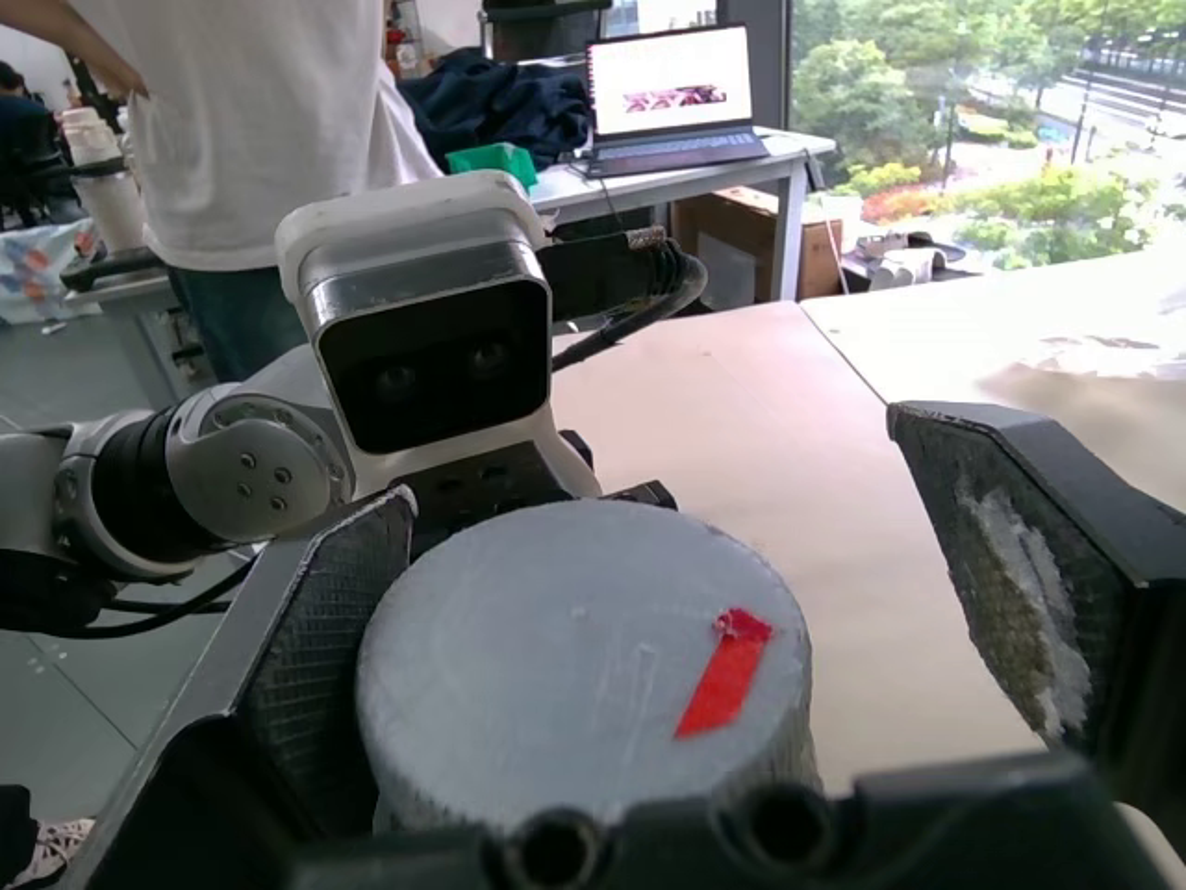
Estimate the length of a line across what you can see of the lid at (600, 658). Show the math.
Physical span: about 4.5 cm
Edge pixels: (357, 693), (806, 629)
Span in pixels = sqrt((806 - 357)^2 + (693 - 629)^2) = 454 px
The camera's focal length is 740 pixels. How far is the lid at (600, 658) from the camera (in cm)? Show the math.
Distance from the camera = focal length * physical span / span in pixels = 740 * 4.5 / 454 = 7.3 cm
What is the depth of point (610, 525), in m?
0.087
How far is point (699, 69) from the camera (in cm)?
138.0
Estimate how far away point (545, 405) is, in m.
0.154
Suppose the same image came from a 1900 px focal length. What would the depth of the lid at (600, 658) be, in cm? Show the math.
Distance from the camera = focal length * physical span / span in pixels = 1900 * 4.5 / 454 = 18.8 cm
